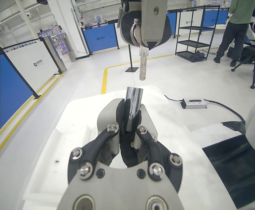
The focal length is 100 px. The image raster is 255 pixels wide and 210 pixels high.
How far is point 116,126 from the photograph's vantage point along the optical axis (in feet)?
0.314

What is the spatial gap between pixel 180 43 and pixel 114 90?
7.554ft

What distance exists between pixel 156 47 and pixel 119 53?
1.467m

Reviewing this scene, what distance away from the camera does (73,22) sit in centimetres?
364.0

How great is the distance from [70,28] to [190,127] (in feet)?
17.519

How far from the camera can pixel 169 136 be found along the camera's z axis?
35.1cm

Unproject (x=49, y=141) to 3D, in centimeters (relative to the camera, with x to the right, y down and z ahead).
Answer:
(-29.2, 14.0, 37.0)

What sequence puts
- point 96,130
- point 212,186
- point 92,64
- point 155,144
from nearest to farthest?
point 155,144 < point 212,186 < point 96,130 < point 92,64

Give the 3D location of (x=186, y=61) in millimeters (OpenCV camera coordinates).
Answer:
(1611, -1142, 2286)

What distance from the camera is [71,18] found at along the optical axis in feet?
11.629

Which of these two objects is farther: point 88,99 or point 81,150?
point 88,99

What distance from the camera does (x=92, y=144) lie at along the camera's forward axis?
0.081 m

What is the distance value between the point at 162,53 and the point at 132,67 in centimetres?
135.7

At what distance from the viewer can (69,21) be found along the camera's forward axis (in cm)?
361.5

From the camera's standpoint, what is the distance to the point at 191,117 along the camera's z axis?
110.0cm

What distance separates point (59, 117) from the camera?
1535mm

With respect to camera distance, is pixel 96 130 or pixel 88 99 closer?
pixel 96 130
